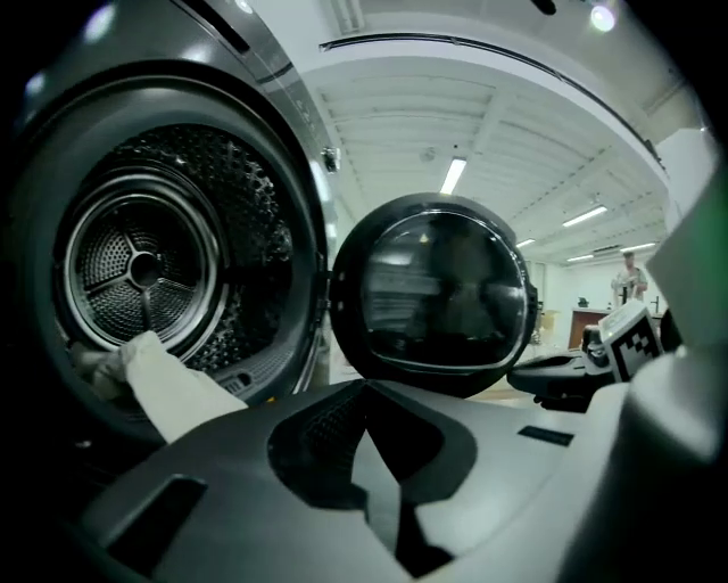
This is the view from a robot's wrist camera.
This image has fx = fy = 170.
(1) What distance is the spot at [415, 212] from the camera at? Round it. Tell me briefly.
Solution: The depth is 0.32 m.
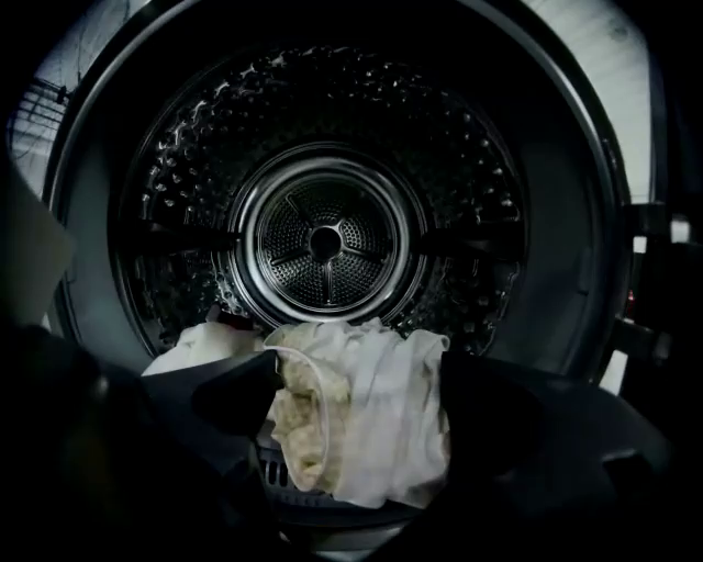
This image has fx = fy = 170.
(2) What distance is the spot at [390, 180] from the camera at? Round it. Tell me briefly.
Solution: The depth is 0.43 m.
